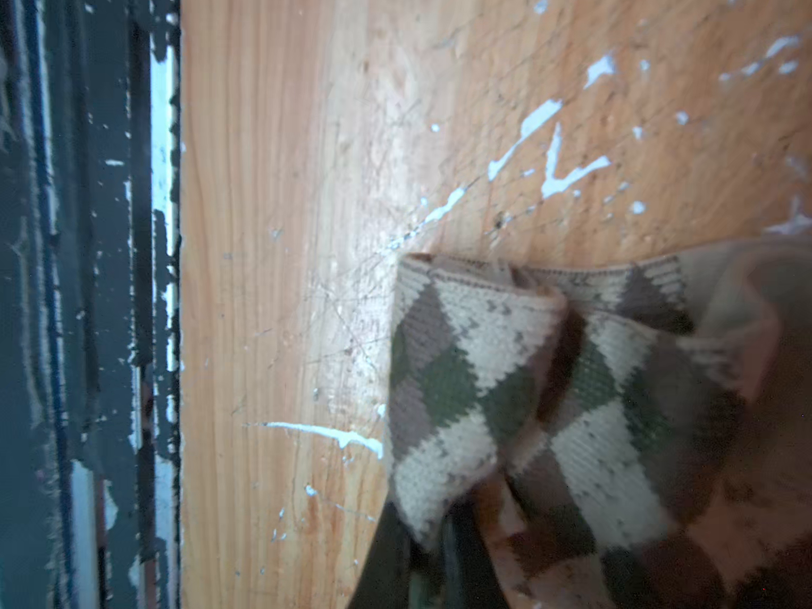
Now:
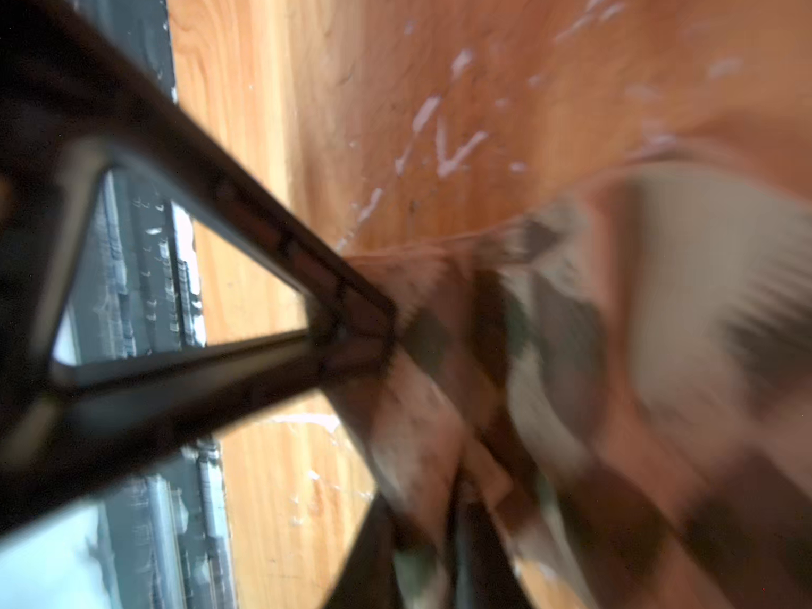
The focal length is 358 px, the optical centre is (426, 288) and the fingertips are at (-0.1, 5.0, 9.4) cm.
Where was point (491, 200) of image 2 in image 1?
[597, 237]
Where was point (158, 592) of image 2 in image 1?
[62, 592]
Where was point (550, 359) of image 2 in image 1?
[652, 428]
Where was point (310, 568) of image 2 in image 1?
[288, 586]
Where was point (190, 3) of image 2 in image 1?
out of view
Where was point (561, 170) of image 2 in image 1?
[687, 225]
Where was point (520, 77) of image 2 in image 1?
[667, 109]
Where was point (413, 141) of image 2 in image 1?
[519, 145]
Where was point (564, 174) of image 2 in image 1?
[688, 231]
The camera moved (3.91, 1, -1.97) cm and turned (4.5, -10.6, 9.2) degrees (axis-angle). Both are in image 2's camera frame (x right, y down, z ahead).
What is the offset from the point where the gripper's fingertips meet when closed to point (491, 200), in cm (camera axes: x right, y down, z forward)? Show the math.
Match in image 1: (597, 237)
Lens distortion: small
Corrected for the turn = (597, 237) rotated by (-4.5, 10.6, -9.2) degrees = (675, 226)
Parallax in x = 675 − 491 = 184 px
Pixels from centre = 675 − 426 = 249 px
Depth = (focal length × move right − pixels from centre × move ahead) ÷ parallax = (358 × 3.91 − 249 × (-1.97)) ÷ 184 = (1399.78 − (-490.53)) ÷ 184 = 1890.31 ÷ 184 = 10.3 cm
Right of the camera = (x − centre x) × depth ÷ focal length = (491 − 426) × 10.3 ÷ 358 = 1.9 cm
Down from the camera = (y − centre y) × depth ÷ focal length = (200 − 288) × 10.3 ÷ 358 = -2.5 cm
Offset = (right, down, depth) − fingertips = (1.9, -2.5, 10.3) − (-0.1, 5.0, 9.4) = (2.0, -7.5, 0.9) cm
Between the fingers? no
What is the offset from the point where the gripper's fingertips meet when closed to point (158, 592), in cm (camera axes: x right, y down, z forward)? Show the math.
Match in image 1: (62, 592)
Lens distortion: small
Corrected for the turn = (62, 592) rotated by (-4.5, 10.6, -9.2) degrees = (205, 641)
Parallax in y = 641 − 592 = 49 px
Pixels from centre = 641 − 288 = 353 px
Depth = (focal length × move down − pixels from centre × move ahead) ÷ parallax = (358 × 1 − 353 × (-1.97)) ÷ 49 = (358 − (-695.41)) ÷ 49 = 1053.41 ÷ 49 = 21.5 cm
Right of the camera ≈ -16.2 cm
Down from the camera ≈ 17.2 cm
Offset = (right, down, depth) − fingertips = (-16.2, 17.2, 21.5) − (-0.1, 5.0, 9.4) = (-16.1, 12.2, 12.1) cm
Between the fingers? no
